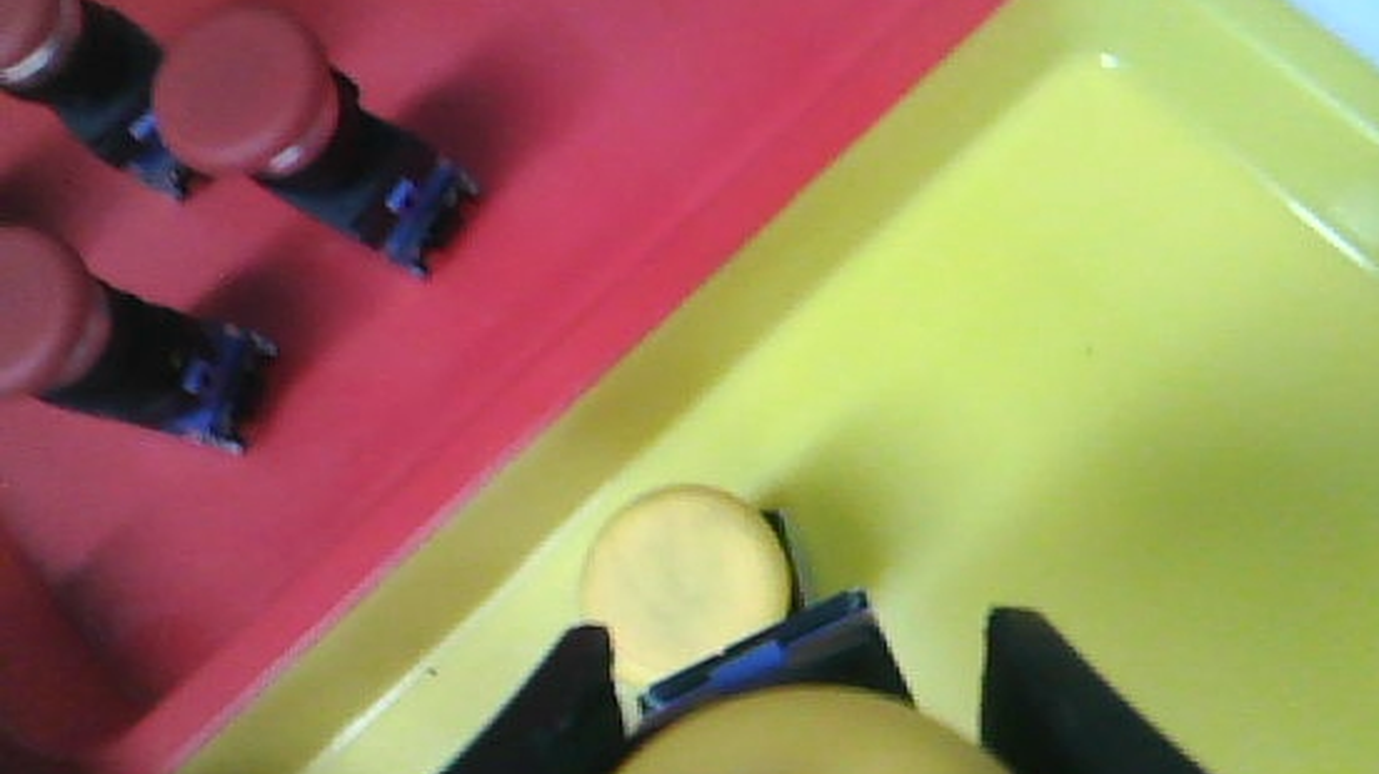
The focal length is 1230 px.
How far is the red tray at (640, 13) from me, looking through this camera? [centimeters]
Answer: 33.0 cm
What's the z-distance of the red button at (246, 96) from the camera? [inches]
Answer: 10.0 in
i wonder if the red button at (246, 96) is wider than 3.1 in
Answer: No
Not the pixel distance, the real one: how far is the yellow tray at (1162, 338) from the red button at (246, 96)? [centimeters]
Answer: 20.8 cm
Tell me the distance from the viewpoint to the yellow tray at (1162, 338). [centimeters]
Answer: 28.8 cm
